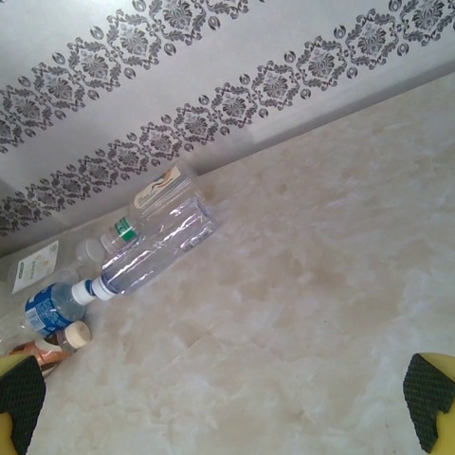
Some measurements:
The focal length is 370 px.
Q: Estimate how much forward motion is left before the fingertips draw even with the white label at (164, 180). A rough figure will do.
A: about 41 cm
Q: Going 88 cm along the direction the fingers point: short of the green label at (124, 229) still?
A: no
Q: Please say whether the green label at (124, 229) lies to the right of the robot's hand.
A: no
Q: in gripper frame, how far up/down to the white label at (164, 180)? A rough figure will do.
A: 8 cm down
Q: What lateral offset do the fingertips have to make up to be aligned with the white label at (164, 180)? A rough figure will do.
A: 8 cm left
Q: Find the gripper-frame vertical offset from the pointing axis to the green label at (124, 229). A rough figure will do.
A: 15 cm down
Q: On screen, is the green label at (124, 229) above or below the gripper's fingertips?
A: above
